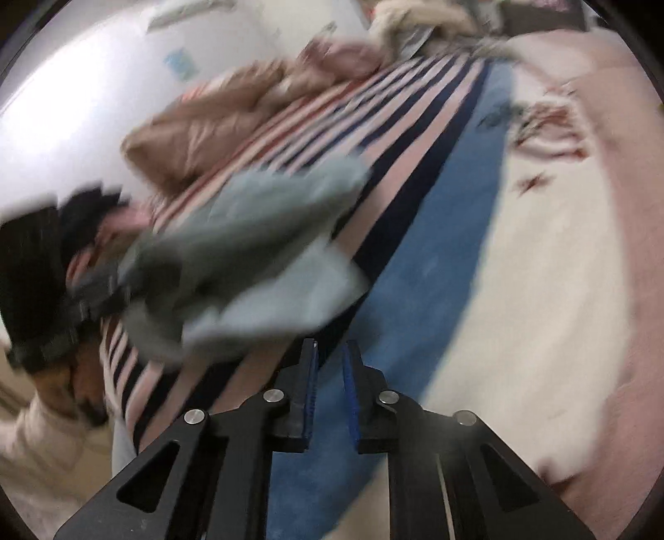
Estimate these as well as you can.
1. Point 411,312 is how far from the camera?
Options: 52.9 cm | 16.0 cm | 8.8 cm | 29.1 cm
16.0 cm
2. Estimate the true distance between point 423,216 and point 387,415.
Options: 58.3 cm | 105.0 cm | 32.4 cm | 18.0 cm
18.0 cm
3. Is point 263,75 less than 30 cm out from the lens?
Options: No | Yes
No
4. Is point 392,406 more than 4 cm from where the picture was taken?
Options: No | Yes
Yes
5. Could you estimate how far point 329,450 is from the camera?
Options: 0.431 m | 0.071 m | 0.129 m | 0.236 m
0.129 m
